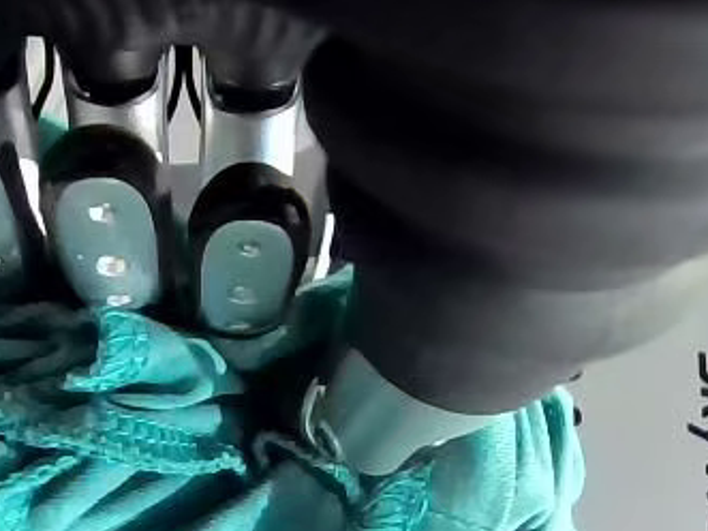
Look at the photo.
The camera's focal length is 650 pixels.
Query: Give the depth of point x=270, y=88 relative to the camera.
Result: 3.6 in
Query: What depth would a depth sensor at the camera report for point x=420, y=309?
Result: 3.0 in
Query: For this image, is point x=159, y=193 less than 5 in away from the camera? Write 1 for yes and 0 for no.
Result: 1
